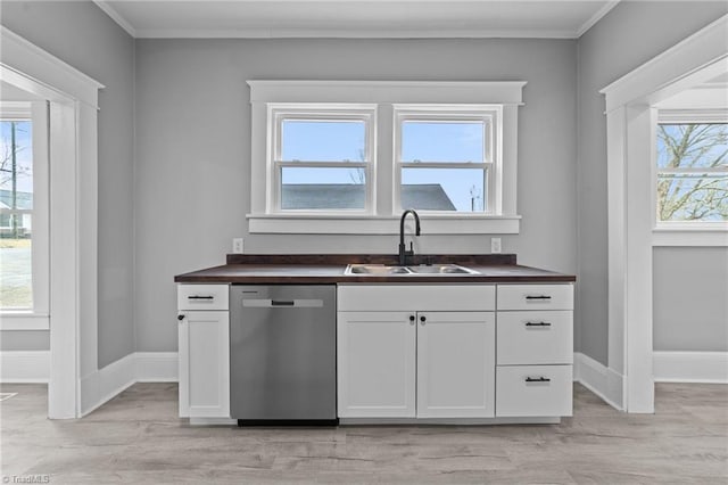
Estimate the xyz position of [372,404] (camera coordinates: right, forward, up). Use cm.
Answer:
(5, 251, -91)

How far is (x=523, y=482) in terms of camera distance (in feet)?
6.62

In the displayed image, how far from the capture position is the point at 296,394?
2.50m

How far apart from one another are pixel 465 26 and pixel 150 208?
8.78 feet

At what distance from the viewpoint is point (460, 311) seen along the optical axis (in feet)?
8.24

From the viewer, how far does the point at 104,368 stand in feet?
9.84

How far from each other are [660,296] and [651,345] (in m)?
0.77

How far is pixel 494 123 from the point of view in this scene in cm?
343

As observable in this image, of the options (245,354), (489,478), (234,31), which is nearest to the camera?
(489,478)

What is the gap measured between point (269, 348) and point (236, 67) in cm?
212

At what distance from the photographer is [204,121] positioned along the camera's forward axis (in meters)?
3.35

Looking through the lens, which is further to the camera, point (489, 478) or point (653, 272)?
point (653, 272)

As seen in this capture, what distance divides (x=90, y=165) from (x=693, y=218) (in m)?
4.36

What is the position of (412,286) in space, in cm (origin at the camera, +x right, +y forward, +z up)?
(27, 251, -24)

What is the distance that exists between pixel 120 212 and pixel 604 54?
351 cm

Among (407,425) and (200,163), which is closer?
(407,425)

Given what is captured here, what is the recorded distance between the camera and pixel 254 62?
334 cm

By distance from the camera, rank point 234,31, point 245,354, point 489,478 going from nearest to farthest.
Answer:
point 489,478, point 245,354, point 234,31

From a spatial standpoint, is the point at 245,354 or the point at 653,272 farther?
the point at 653,272

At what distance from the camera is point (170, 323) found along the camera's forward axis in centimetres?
338

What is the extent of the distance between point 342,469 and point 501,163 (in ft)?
7.77

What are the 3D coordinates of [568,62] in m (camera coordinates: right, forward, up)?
(1.53, 3.37, 1.35)

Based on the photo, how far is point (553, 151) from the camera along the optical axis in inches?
133
